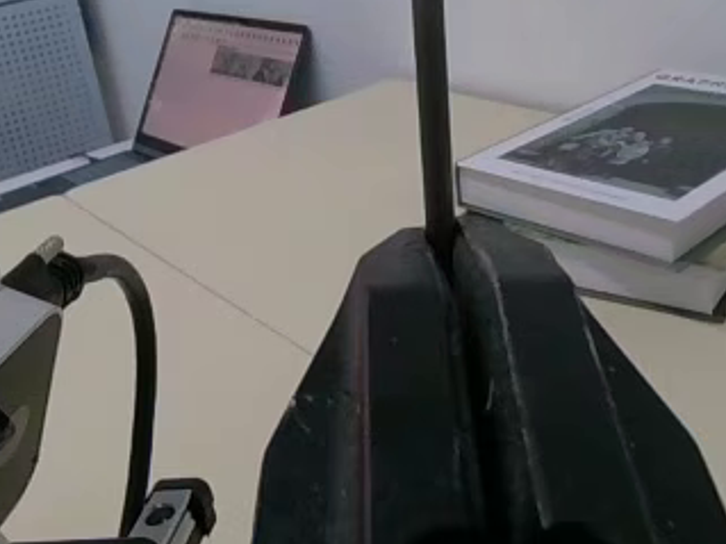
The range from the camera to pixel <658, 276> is 48 cm.
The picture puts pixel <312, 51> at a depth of 102 cm.
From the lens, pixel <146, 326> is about 25 cm away.
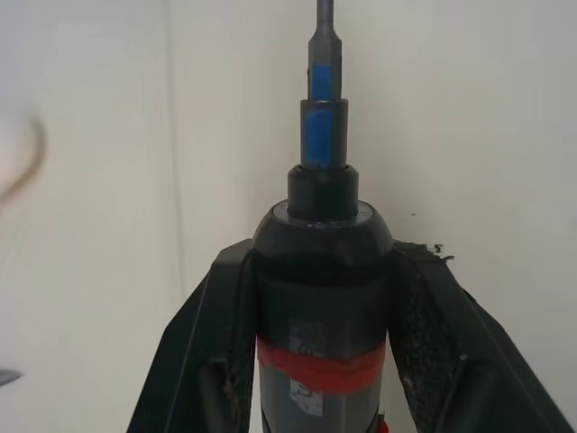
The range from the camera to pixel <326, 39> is 7 cm.
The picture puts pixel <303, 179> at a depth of 8 cm.
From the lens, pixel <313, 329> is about 8 cm away.
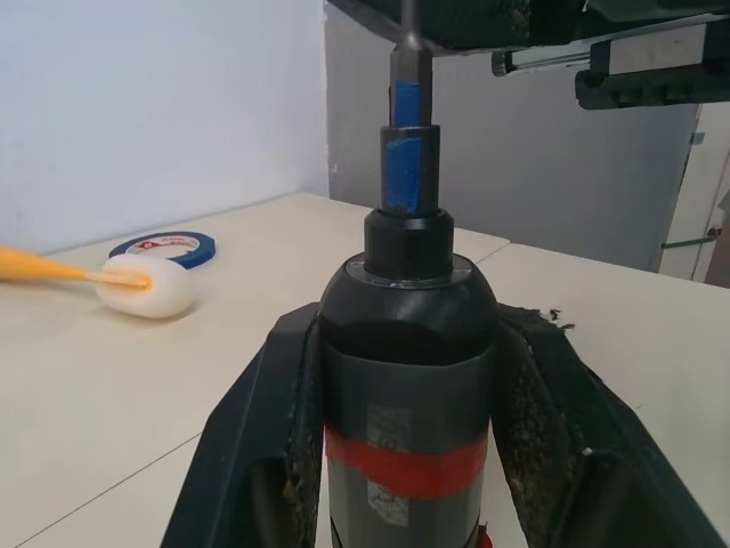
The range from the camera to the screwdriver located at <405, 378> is 7 cm.
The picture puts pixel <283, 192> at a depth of 79 cm.
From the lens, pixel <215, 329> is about 36 cm away.
